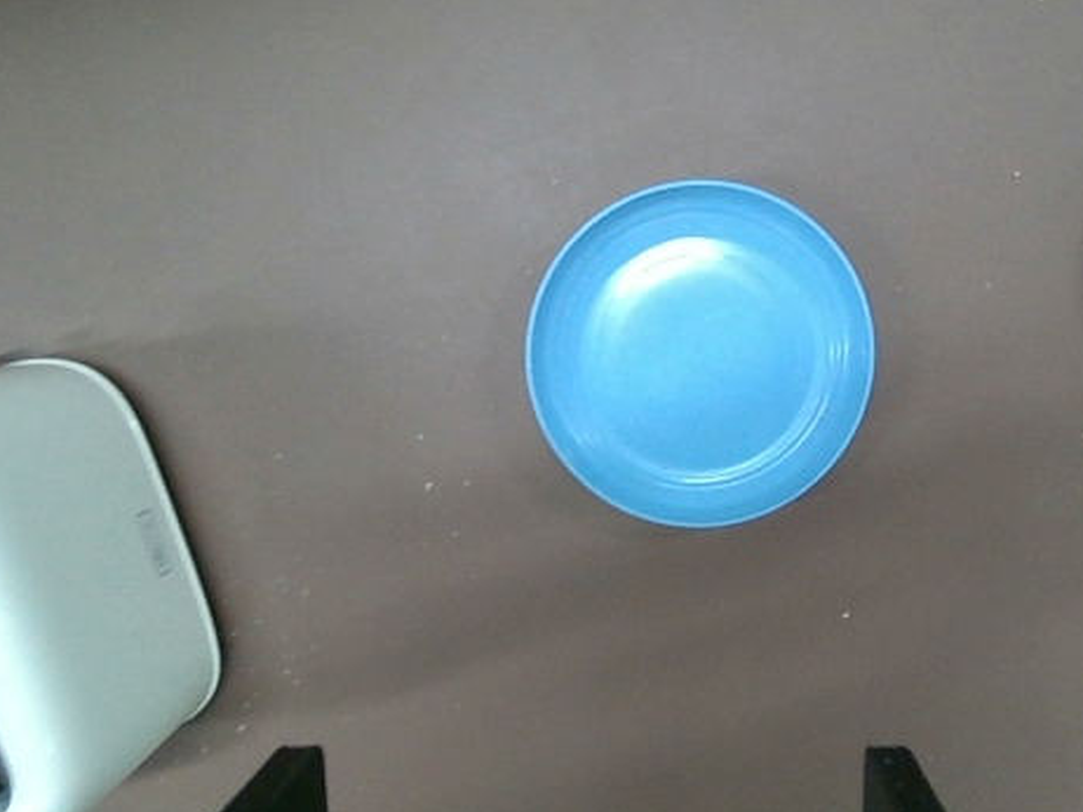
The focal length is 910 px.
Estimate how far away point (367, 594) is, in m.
0.561
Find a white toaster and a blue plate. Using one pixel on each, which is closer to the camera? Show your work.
White toaster: at (55, 632), depth ≈ 41.5 cm
Blue plate: at (703, 322), depth ≈ 53.1 cm
Comparison: 41.5 < 53.1
Closer: white toaster
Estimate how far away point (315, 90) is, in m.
0.511
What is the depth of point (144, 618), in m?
0.482
